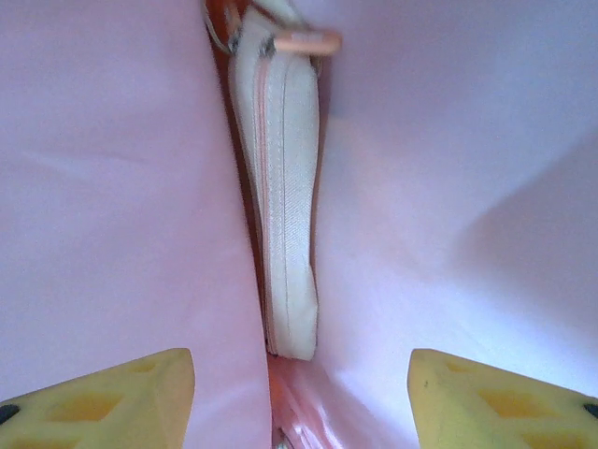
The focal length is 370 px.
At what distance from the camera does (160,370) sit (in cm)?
7.6

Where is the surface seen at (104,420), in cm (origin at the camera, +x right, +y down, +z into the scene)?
(-3.2, 3.2, 6.0)

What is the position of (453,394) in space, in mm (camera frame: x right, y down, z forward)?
(30, 32, 70)

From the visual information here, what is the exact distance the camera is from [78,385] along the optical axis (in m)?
0.07

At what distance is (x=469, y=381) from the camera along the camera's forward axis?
0.07 m

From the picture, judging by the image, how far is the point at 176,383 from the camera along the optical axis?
0.266ft

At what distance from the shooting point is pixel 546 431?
0.06 metres

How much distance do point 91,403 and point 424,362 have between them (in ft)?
0.23

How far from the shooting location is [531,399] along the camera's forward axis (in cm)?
6.9

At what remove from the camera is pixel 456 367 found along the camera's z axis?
79mm

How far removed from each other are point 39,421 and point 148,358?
0.03m

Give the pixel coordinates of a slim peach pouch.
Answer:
[285,186]

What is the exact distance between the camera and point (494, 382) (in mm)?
73

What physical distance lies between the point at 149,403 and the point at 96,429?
0.01 metres
